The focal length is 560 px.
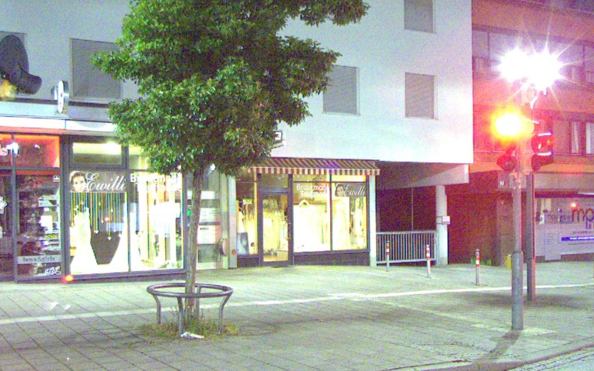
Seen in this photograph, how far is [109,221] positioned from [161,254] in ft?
6.20

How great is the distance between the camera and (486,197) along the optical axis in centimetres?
2292

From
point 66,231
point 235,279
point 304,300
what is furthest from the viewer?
point 235,279

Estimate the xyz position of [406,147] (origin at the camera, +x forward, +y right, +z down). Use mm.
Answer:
(20047, 3675, -1236)

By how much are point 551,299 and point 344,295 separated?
178 inches

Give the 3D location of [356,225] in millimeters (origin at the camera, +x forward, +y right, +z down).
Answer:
(19859, 2016, 1339)

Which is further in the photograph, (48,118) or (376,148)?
(376,148)

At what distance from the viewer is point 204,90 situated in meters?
6.19

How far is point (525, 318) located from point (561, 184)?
14208mm

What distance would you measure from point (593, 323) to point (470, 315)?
6.10ft

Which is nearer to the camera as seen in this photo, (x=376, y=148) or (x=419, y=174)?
(x=376, y=148)

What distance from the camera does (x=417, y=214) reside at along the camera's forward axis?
82.8ft

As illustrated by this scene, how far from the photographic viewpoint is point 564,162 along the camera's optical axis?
84.1 feet

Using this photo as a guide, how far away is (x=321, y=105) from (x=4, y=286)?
11525 millimetres

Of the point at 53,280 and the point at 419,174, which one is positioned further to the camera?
the point at 419,174

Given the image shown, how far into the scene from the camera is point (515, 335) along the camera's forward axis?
8.16 meters

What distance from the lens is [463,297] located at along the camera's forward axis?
11594 millimetres

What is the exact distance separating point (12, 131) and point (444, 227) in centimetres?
1786

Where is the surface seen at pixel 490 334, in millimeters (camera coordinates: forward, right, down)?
(8108, 2667, 2002)

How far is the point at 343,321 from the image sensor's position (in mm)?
8356

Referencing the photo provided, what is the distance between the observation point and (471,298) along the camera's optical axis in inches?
456

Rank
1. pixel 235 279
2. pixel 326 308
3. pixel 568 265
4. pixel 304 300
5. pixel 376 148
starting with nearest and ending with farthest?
pixel 326 308 < pixel 304 300 < pixel 235 279 < pixel 376 148 < pixel 568 265

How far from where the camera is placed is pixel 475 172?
2131 centimetres
